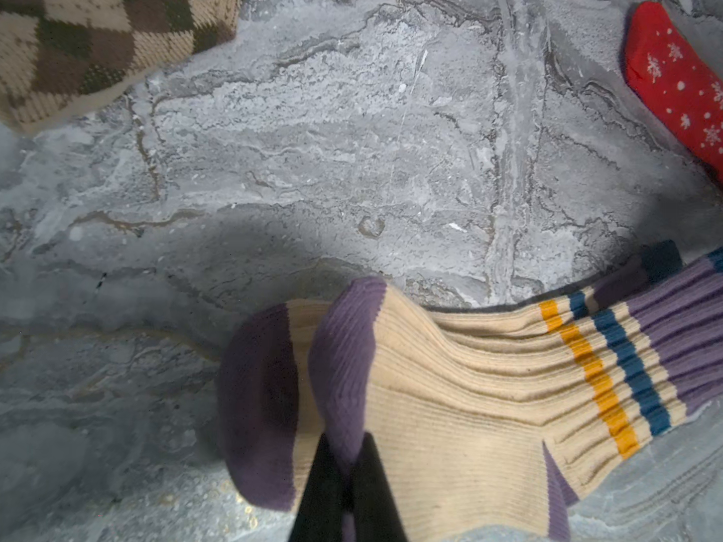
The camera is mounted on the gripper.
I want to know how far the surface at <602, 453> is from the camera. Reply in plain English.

It's 19.5cm away.

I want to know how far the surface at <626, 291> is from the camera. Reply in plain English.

It's 22.1cm away.

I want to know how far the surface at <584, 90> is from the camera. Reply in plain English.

It's 24.0cm away.

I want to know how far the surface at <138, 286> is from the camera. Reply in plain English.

It's 13.2cm away.

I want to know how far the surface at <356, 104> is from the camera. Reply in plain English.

It's 17.5cm away.

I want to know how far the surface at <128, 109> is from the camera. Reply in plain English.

It's 13.7cm away.

